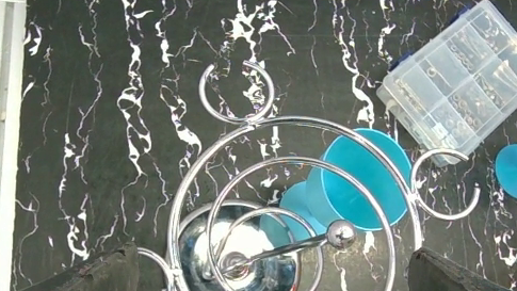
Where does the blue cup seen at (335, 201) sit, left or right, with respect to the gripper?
right
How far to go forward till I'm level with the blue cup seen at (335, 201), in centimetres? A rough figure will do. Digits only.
16
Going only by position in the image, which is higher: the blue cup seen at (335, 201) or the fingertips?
The blue cup seen at (335, 201).
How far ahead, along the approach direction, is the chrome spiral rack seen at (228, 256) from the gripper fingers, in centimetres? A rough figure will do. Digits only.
18
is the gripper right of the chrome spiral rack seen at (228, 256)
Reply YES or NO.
YES.
